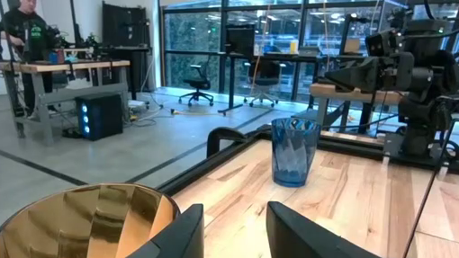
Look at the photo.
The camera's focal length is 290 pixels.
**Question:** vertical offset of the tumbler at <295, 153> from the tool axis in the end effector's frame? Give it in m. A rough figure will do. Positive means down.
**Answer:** 0.10

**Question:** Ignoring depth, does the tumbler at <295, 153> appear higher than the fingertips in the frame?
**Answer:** yes

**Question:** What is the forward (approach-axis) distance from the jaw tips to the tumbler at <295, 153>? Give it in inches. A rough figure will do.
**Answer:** 15

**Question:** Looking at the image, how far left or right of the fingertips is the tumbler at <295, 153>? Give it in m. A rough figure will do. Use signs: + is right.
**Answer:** 0.14

